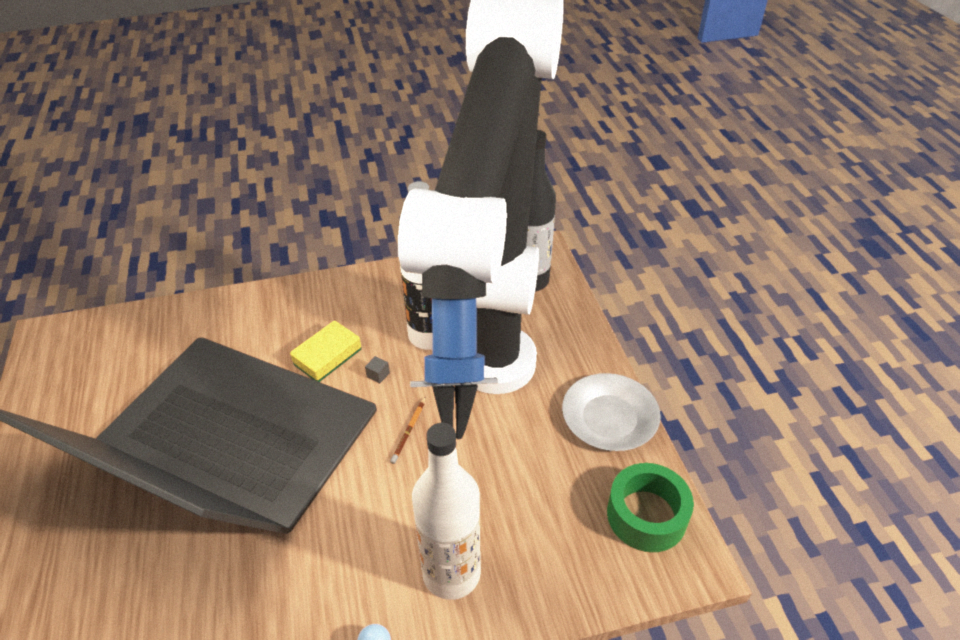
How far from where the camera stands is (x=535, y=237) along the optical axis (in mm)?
1241

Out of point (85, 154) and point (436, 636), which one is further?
point (85, 154)

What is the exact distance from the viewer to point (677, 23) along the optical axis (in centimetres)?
354.2

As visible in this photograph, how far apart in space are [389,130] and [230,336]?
178.8 cm

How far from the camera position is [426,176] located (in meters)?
2.646

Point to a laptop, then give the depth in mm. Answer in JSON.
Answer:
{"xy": [224, 437], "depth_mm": 1095}

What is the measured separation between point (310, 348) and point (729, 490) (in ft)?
3.524

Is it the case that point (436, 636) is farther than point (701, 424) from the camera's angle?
No

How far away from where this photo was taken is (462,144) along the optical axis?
0.847 metres

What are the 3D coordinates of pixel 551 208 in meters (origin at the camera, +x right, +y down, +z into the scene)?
(0.119, -0.185, 1.215)

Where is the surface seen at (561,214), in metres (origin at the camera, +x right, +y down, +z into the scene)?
(0.276, -0.357, 2.482)

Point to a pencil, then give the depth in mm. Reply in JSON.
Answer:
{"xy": [407, 432], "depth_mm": 1104}

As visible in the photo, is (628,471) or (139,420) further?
(139,420)

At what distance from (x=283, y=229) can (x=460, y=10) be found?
1841 millimetres

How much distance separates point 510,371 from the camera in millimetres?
1152

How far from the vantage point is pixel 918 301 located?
2171mm

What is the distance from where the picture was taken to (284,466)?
3.472ft

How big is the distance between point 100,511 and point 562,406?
0.683 metres

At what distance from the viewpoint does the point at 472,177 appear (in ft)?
2.731
